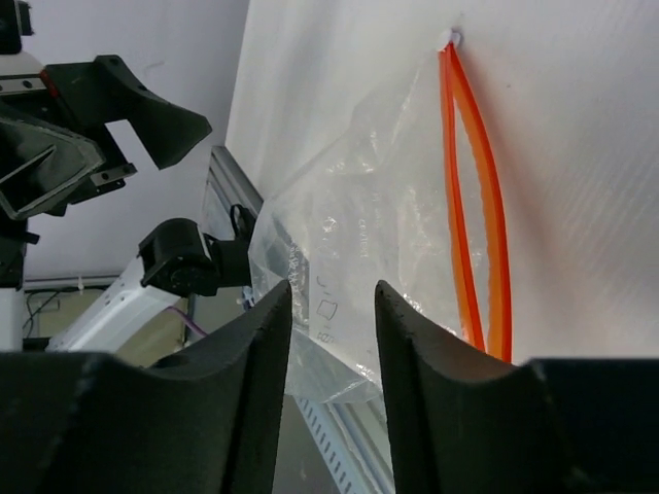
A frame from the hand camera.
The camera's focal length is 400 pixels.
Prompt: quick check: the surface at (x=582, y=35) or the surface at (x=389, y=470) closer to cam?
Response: The surface at (x=582, y=35) is closest.

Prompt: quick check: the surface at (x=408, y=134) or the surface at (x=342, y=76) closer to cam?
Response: The surface at (x=408, y=134) is closest.

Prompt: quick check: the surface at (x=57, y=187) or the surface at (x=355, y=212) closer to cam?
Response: The surface at (x=57, y=187) is closest.

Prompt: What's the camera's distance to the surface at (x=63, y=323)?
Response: Around 79cm.

